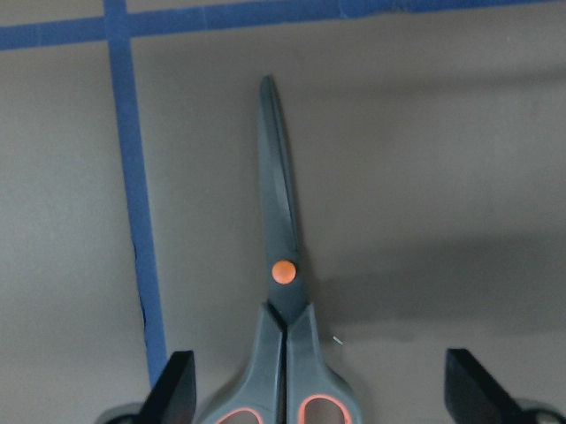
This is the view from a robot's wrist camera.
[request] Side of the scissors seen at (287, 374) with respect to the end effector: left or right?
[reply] left
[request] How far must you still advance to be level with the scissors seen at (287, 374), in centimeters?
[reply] 1.8
